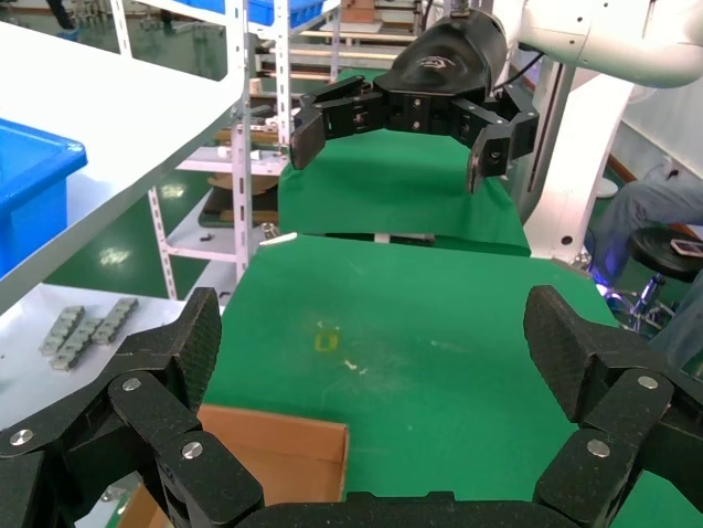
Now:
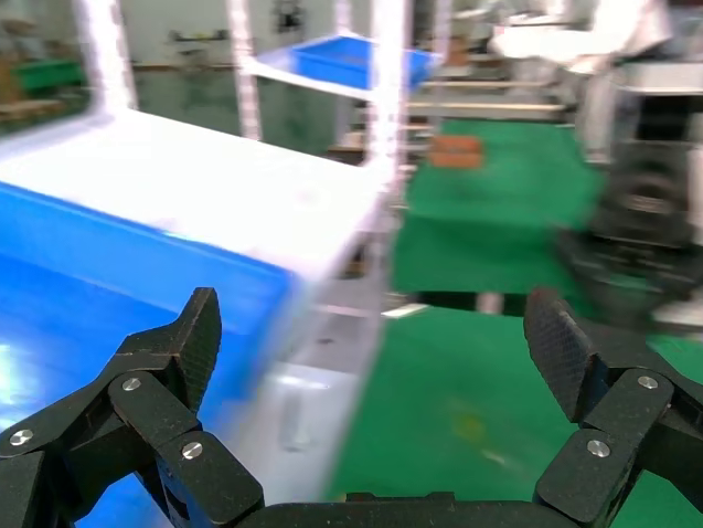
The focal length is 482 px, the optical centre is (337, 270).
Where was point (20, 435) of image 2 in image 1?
on the gripper
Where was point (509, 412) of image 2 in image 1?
[369, 326]
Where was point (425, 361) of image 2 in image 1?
[294, 284]
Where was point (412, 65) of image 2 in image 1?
[301, 1]
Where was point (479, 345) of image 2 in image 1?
[349, 268]
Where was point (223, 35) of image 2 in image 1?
out of view
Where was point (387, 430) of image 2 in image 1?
[248, 347]
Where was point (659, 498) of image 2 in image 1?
[494, 390]
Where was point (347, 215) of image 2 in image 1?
[193, 122]
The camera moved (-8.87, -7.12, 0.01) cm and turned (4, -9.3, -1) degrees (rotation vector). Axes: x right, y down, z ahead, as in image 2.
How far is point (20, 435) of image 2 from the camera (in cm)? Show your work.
Match in image 1: it moves with the camera, so can't triangulate
Depth by eye ≈ 9.3 cm
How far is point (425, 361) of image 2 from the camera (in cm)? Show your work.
Match in image 1: (294, 284)
Lens distortion: small
Without the rotation = (294, 284) rotated by (-4, 9.3, 1) degrees = (372, 318)
Parallax in x = 372 − 425 = -53 px
Pixels from centre = 372 − 337 = 35 px
Depth = (focal length × move right − pixels from centre × move ahead) ÷ parallax = (482 × (-8.87) − 35 × 0.01) ÷ (-53) = (-4275.34 − 0.35) ÷ (-53) = -4275.69 ÷ (-53) = 80.7 cm
